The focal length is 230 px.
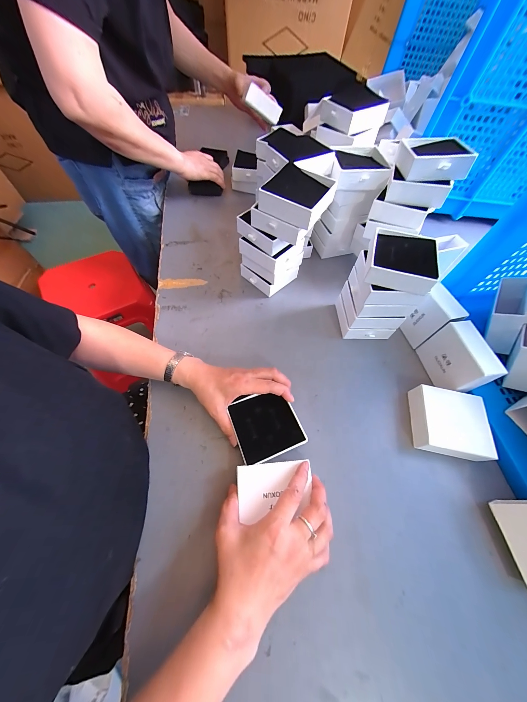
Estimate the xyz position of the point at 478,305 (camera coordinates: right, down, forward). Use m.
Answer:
(0.407, -0.087, 0.440)

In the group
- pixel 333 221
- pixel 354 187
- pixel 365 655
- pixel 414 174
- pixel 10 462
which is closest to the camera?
pixel 10 462

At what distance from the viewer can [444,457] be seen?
34.6 cm

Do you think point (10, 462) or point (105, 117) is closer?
point (10, 462)

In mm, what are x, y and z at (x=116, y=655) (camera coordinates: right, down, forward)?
(-195, 403, 309)

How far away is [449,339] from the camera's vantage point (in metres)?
0.37

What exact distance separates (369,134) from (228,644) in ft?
2.53

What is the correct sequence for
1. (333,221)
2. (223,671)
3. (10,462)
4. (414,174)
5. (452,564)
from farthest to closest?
(333,221) > (414,174) > (452,564) > (223,671) > (10,462)

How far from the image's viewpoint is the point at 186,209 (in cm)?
65.7

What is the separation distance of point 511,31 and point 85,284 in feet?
3.83

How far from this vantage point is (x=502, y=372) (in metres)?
0.32

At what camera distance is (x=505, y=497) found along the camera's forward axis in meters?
0.32

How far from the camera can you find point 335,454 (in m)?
0.34

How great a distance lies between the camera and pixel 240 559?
0.22m

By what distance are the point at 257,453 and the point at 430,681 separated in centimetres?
27.8

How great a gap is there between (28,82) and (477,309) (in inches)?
36.61

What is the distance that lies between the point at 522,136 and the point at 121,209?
93.6cm

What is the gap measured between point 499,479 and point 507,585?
11.8 centimetres

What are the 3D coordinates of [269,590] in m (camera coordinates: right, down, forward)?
(0.005, 0.223, 0.217)

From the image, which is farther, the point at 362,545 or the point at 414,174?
the point at 414,174

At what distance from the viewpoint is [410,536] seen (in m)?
0.30

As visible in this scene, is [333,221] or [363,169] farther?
[333,221]

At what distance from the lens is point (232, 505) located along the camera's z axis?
267 millimetres
